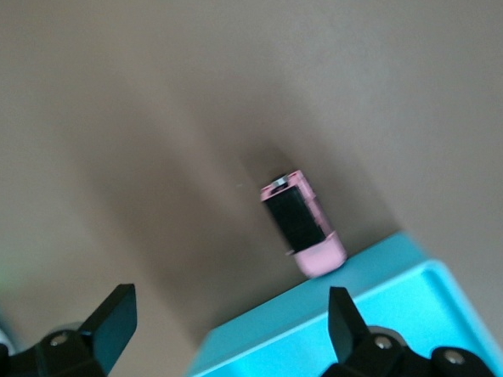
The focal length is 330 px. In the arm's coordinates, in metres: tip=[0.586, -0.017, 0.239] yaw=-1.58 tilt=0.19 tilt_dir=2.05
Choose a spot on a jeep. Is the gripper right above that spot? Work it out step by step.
Jeep: at (302, 224)
Spot straight below the gripper: (275, 192)
Error right in the image ~ 0.028 m
Error up in the image ~ -0.036 m
Image right, in the arm's axes = (cos(yaw), sin(yaw)) = (cos(-1.58), sin(-1.58)) = (-0.009, -1.000)
Image up, in the arm's axes = (-sin(yaw), cos(yaw)) = (1.000, -0.009)
Move = error right * image right + error up * image up = 0.028 * (-0.009, -1.000) + (-0.036) * (1.000, -0.009) = (-0.036, -0.028) m
Goal = tip + move = (0.586, -0.017) + (-0.036, -0.028) = (0.550, -0.045) m
Distance to move = sqrt((-0.036)**2 + (-0.028)**2) = 0.046 m
Lined up (within 0.02 m)? 0.046 >= 0.02, so no
